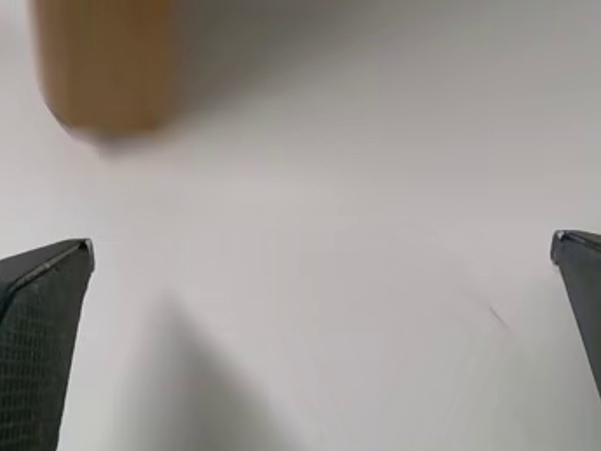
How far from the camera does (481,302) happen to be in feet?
0.380

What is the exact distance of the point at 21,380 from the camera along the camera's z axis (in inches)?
2.82

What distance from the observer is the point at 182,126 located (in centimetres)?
16.1

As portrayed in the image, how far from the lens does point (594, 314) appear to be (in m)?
0.093

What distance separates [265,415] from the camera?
0.119 meters

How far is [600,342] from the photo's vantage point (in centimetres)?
9.2

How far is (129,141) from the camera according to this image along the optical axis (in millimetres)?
161

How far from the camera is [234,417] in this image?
0.120 meters

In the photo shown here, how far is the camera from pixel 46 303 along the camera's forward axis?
0.081 meters
